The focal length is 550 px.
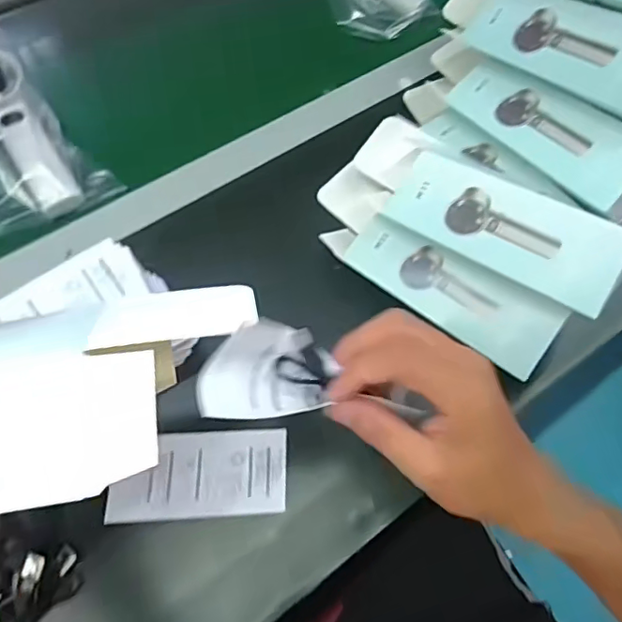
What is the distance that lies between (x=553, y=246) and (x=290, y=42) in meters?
0.595

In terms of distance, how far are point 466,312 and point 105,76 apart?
64.1cm

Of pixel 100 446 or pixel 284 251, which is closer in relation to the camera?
pixel 100 446

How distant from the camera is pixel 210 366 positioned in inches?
9.94

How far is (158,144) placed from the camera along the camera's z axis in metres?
0.832

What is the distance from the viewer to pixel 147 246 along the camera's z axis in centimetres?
57.4

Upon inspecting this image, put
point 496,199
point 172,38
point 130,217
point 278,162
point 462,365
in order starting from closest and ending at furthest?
1. point 462,365
2. point 496,199
3. point 130,217
4. point 278,162
5. point 172,38

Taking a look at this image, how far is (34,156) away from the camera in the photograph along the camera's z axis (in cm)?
48.4

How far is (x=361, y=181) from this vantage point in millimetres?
463

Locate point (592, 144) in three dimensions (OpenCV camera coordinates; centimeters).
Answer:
(20.1, -11.9, 36.3)

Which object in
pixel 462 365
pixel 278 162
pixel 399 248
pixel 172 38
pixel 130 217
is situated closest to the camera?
pixel 462 365

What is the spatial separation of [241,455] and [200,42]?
2.031ft

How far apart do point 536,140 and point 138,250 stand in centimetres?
39.0

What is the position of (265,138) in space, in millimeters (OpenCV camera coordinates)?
(-42, -167, 524)

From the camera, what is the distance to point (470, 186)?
363mm

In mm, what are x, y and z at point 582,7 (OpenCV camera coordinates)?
(192, -215, 351)

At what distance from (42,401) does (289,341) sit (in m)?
0.104

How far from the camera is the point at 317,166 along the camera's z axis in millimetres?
569

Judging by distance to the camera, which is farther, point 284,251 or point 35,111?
point 284,251

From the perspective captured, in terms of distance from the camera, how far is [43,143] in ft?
1.600

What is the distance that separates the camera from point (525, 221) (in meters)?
0.345

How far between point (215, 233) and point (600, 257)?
390 millimetres

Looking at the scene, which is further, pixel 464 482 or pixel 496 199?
pixel 496 199
